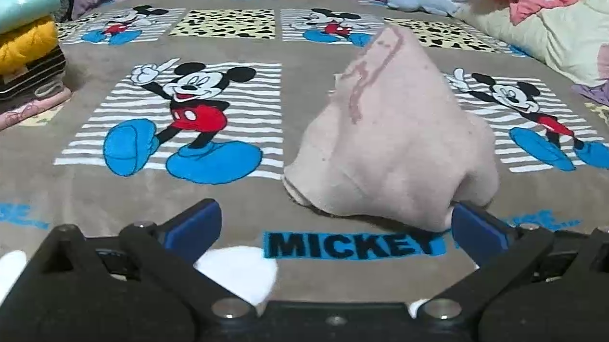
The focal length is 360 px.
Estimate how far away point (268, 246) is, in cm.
30.0
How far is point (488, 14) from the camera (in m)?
1.070
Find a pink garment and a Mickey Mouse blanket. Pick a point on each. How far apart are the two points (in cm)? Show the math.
Pink garment: pixel (398, 142), depth ≈ 31.6 cm
Mickey Mouse blanket: pixel (190, 117), depth ≈ 46.6 cm
Gap in the image plane ≈ 25.8 cm
Depth gap = 46.6 - 31.6 = 15.0 cm
Total distance = √(gap in the image plane² + depth gap²) = √(25.8² + 15.0²) = 29.8 cm
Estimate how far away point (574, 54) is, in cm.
77.9
